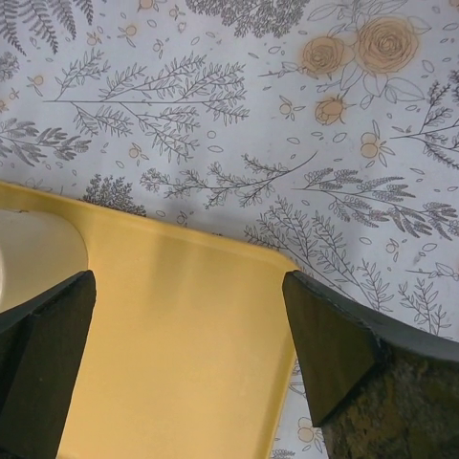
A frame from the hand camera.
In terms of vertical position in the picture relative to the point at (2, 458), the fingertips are further up.
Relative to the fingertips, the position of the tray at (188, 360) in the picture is lower.
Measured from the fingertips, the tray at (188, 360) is 149 mm away.
